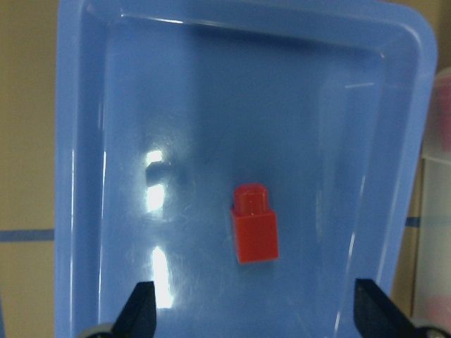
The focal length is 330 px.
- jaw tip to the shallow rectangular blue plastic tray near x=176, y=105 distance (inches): 6.5
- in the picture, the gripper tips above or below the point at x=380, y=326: above
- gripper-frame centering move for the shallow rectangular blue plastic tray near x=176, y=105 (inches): left by 2.2 and up by 3.9
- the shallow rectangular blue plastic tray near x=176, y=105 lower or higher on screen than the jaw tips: higher
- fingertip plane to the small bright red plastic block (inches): 3.8
